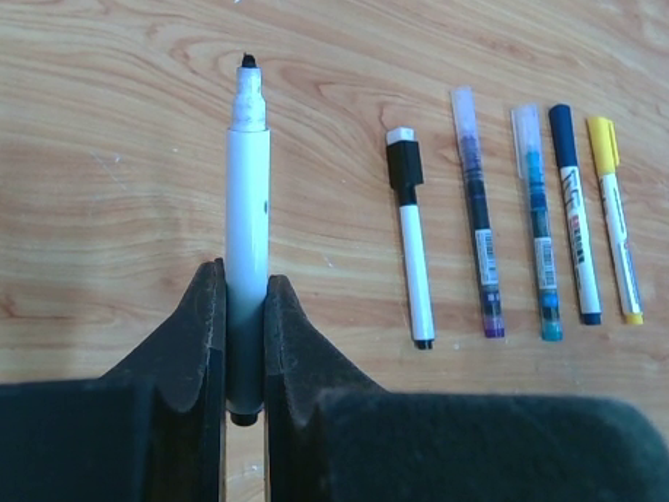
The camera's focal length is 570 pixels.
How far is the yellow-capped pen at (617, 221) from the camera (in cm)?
37.9
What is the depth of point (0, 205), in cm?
20.3
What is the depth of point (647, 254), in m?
0.400
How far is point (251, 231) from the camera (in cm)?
11.8
